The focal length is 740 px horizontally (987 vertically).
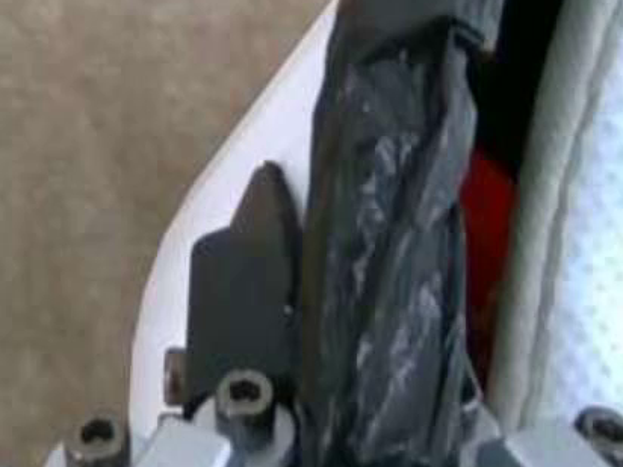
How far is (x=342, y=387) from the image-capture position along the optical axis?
0.290 feet

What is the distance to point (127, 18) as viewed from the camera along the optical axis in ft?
1.306

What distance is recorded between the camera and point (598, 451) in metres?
0.097

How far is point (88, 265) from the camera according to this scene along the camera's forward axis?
1.181ft

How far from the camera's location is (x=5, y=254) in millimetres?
349

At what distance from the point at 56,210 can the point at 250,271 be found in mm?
278

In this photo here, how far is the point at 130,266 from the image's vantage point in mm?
366

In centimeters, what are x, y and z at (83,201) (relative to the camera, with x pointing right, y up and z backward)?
(-11.6, 1.2, -36.6)

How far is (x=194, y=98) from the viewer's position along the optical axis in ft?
1.308

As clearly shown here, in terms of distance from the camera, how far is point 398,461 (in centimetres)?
8.9

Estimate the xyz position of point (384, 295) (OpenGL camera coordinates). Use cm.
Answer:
(0.9, -0.6, -8.9)

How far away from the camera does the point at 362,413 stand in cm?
8.8

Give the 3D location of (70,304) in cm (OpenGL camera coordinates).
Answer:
(-11.8, -2.6, -35.3)

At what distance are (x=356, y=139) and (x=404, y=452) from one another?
0.093 ft
